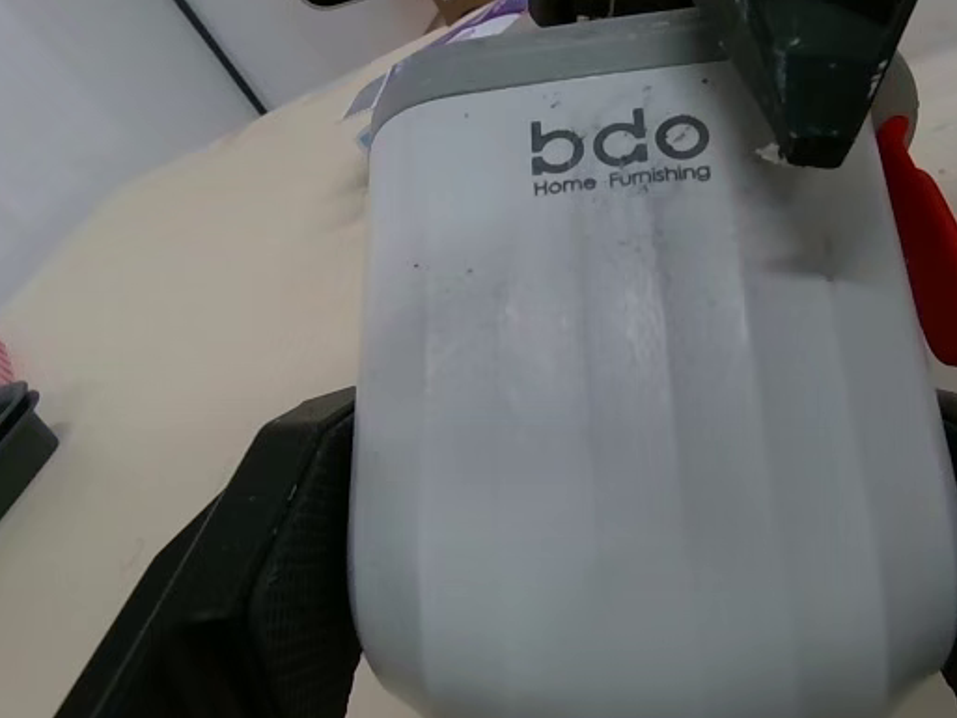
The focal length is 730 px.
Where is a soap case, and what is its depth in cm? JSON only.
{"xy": [648, 455], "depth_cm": 6.5}
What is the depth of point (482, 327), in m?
0.071
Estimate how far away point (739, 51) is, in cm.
6.8
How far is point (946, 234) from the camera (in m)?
0.088
